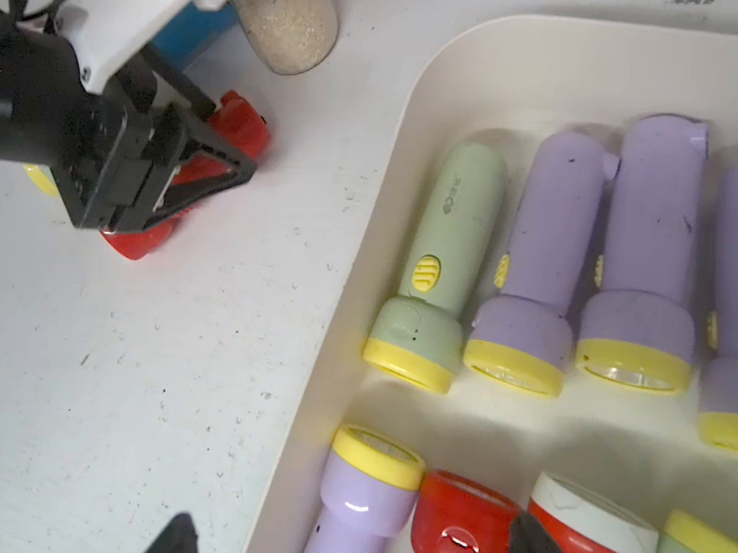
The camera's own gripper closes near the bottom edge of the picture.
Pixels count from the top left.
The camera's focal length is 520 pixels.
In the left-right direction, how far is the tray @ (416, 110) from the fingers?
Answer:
2.9 cm right.
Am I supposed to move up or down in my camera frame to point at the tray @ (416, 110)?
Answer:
Up.
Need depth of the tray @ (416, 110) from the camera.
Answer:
Approx. 25.1 cm.
